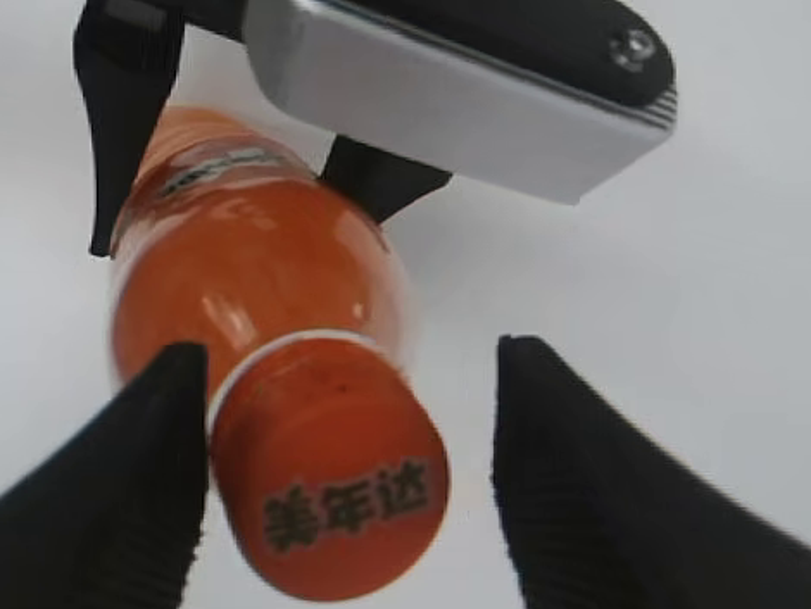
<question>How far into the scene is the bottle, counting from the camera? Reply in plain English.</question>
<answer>The range from the camera to the bottle is 147mm.</answer>
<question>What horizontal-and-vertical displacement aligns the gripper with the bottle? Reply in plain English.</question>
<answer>In its own frame, the gripper should go toward the bottle by 19mm left and 8mm up.</answer>
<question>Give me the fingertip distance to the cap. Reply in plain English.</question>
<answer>The distance from the fingertips to the cap is 17mm.</answer>
